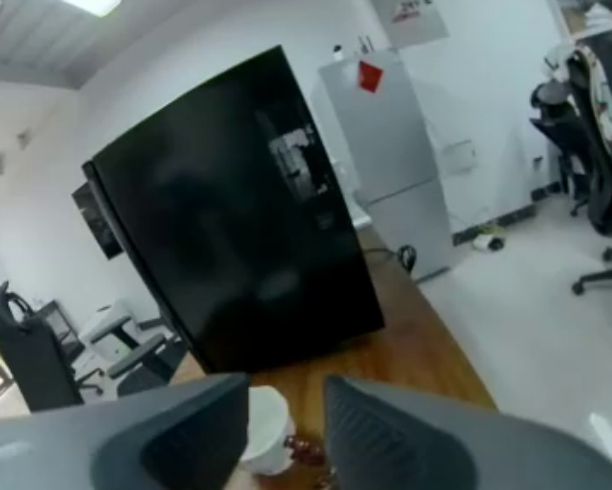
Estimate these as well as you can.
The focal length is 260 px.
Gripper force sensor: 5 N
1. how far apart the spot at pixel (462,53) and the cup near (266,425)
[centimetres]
235.9 cm
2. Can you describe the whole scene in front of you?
My two gripper fingers are at the bottom of a tilted view, with a white cup and something small and reddish-brown between them on a wooden surface. A large black box-like object stands on that surface behind the cup. Around it is a white-walled room with a grey fridge-like cabinet bearing a red diamond-shaped decoration, and office chairs on both sides.
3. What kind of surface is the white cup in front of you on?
It is on a brown wooden tabletop.
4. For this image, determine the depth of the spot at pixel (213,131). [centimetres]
31.6 cm
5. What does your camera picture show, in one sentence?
It shows my gripper by a white cup on a wooden tabletop, with a big black box-like object behind it in an office-like room.
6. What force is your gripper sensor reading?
It reads 5 N.
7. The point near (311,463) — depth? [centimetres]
23.1 cm
